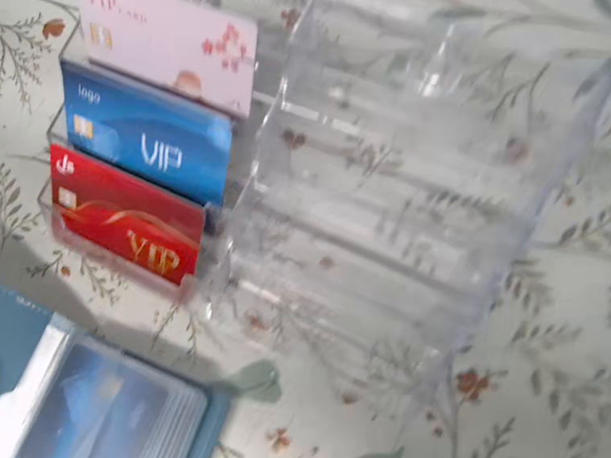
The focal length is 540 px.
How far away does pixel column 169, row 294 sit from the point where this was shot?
26 centimeters.
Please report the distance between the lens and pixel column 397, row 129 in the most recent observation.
32 centimeters.
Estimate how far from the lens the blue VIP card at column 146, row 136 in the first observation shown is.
24 centimeters.
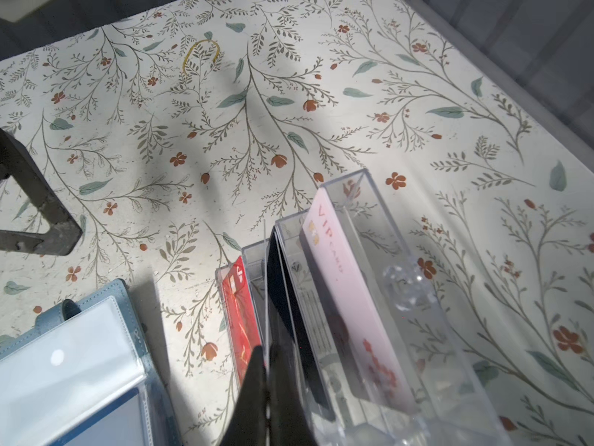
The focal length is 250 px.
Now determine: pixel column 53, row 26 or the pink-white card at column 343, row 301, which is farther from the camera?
Pixel column 53, row 26.
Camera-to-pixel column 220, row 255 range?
21 centimeters.
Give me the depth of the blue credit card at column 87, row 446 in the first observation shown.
21 centimeters.
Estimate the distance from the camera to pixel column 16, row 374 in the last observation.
15 centimeters.
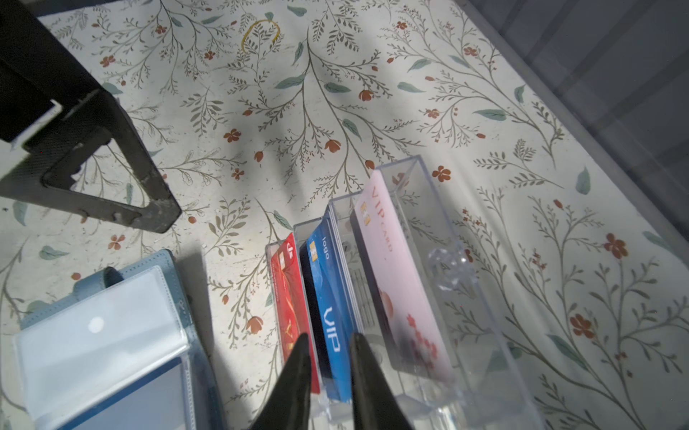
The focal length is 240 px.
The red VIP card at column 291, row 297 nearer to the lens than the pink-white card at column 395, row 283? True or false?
False.
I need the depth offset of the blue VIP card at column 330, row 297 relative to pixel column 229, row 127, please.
-12 centimeters.
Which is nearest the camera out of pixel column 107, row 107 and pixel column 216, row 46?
Pixel column 107, row 107.
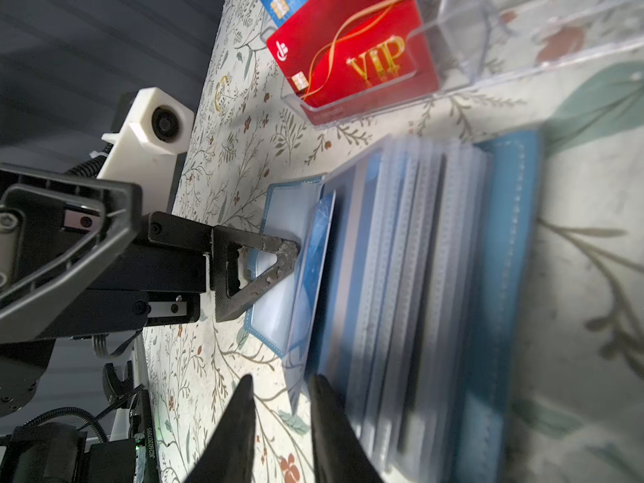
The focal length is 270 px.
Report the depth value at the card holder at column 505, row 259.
8 centimeters.
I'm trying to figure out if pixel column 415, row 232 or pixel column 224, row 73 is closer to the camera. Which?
Pixel column 415, row 232.
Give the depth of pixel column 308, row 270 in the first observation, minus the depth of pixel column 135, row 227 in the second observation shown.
6 centimeters.
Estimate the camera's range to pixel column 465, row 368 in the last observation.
9 centimeters.
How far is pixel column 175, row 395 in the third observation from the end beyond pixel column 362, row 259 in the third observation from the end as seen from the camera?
6 centimeters.
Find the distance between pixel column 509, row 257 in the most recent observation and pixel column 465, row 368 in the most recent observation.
3 centimeters.
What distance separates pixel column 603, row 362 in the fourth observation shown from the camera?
8 centimeters.
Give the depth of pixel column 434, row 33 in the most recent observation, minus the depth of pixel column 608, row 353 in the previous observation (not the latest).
-6 centimeters.
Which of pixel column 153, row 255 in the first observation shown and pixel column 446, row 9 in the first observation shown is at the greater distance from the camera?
Pixel column 446, row 9 in the first observation shown.
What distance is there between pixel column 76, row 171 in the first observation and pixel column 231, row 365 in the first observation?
12 centimeters.
